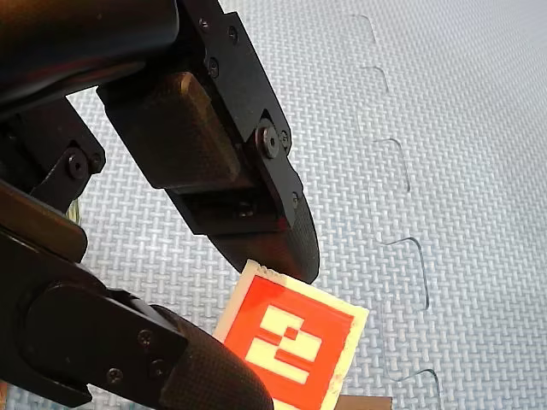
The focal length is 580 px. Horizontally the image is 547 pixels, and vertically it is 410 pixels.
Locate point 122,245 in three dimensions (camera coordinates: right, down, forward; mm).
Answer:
(-46, 5, 237)

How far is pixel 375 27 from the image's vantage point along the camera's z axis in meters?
0.34

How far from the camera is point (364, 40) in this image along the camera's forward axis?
0.33m

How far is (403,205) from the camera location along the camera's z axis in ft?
0.86

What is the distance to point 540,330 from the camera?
0.23 metres

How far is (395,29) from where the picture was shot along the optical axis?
344mm

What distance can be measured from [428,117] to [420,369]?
14.8 cm

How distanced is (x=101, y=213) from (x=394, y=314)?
13.3 cm

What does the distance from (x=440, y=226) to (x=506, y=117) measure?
0.11m

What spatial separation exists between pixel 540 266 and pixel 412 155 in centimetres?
9.1

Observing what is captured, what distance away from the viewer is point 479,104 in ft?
1.02

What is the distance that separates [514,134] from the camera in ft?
0.99

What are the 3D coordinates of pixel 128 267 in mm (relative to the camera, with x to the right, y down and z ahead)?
(-42, 14, 231)

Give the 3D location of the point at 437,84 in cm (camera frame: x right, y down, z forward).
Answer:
(12.3, -9.0, 31.5)

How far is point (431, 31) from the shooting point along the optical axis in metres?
0.35

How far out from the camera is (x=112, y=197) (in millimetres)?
249
